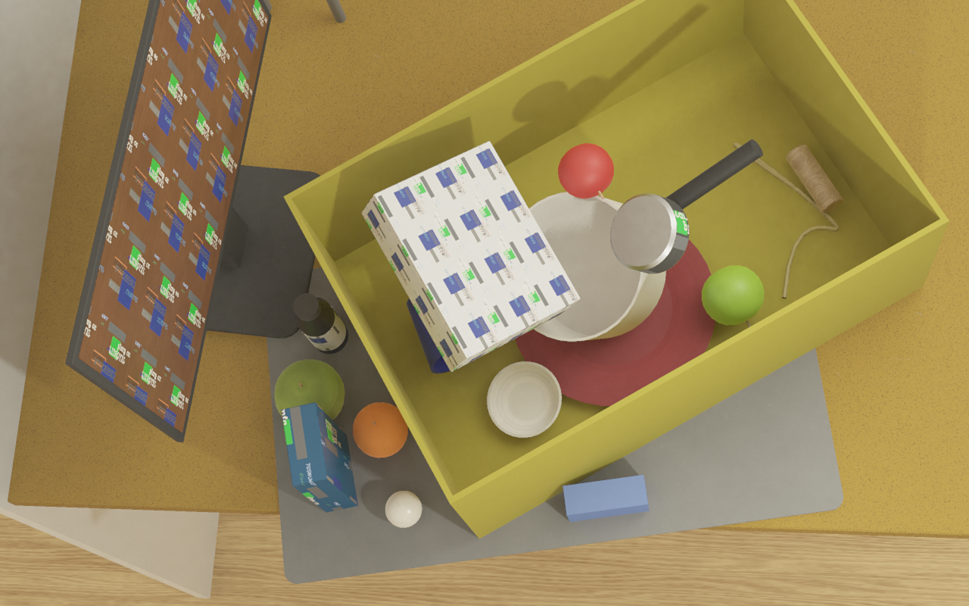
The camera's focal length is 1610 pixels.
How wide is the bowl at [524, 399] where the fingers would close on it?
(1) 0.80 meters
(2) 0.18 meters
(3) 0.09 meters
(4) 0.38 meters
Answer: (3)
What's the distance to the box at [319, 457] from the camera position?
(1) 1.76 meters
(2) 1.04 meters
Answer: (1)
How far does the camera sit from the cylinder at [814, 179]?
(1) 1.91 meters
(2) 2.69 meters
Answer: (1)
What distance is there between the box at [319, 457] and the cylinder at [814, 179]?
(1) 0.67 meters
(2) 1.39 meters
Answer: (1)
